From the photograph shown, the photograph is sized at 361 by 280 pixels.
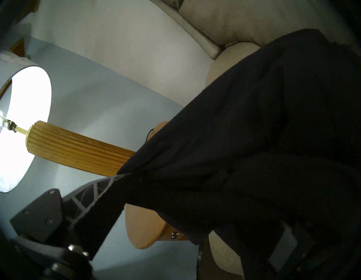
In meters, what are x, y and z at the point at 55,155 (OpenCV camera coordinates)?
(-0.391, 0.059, 0.378)

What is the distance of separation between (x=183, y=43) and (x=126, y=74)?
0.545 meters

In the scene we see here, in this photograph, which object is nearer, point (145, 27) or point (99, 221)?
point (99, 221)

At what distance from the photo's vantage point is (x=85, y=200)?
0.223ft

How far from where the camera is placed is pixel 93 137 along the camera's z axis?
2.737ft

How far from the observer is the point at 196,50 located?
912 mm

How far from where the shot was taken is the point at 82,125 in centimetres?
81.7

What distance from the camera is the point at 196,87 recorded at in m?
1.201

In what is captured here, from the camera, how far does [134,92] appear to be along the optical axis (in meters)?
1.130

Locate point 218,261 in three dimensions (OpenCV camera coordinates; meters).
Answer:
(0.062, 0.192, 0.180)

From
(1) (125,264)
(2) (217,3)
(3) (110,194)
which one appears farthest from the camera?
(1) (125,264)

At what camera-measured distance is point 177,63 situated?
1.009 m

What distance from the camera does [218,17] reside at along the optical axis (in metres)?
0.287

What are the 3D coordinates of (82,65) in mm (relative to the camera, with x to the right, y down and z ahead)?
(-751, -562, 949)

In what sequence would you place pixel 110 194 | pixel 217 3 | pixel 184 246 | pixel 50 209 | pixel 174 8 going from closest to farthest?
pixel 50 209 < pixel 110 194 < pixel 217 3 < pixel 174 8 < pixel 184 246

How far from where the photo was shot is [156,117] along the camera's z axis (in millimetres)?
1168

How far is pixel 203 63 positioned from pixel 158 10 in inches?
18.41

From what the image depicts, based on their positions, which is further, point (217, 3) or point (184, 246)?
point (184, 246)

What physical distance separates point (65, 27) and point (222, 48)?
116.3 cm

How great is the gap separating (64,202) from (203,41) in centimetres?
47.2

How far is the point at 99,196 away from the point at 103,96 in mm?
1078

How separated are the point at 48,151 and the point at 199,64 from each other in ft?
3.419

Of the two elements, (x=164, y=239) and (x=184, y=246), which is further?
(x=184, y=246)
